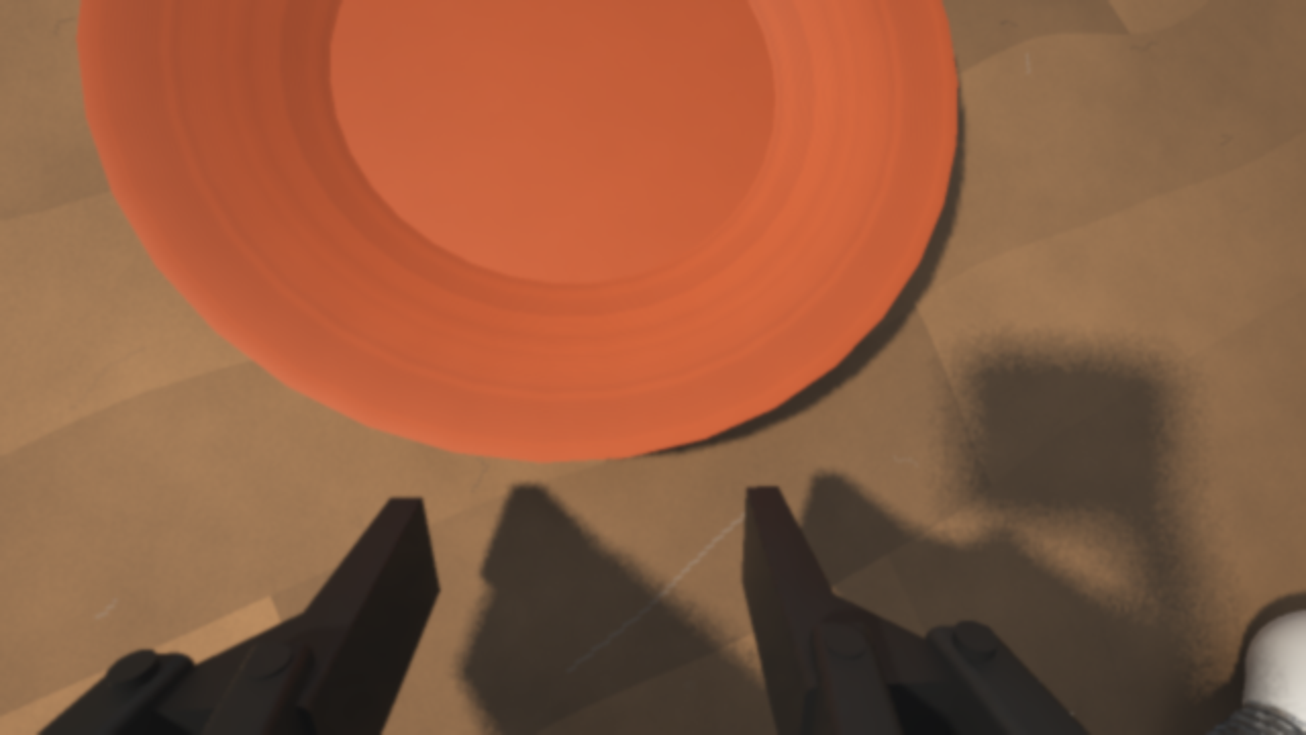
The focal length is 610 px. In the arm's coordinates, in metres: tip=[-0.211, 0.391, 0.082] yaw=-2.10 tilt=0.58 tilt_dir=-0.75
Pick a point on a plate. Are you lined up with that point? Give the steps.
Plate: at (529, 199)
Where the gripper would land: (582, 529)
Error right in the picture ~ -0.011 m
Error up in the picture ~ 0.072 m
Picture right, in the arm's axes = (cos(yaw), sin(yaw)) = (cos(-2.10), sin(-2.10)) = (-0.505, -0.863)
Picture up, in the arm's axes = (-sin(yaw), cos(yaw)) = (0.863, -0.505)
Move = error right * picture right + error up * picture up = -0.011 * (-0.505, -0.863) + 0.072 * (0.863, -0.505) = (0.068, -0.027) m
New position = tip + move = (-0.211, 0.391) + (0.068, -0.027) = (-0.143, 0.364) m
Distance to move = sqrt(0.068**2 + (-0.027)**2) = 0.073 m
Lined up (within 0.02 m)? 0.073 >= 0.02, so no
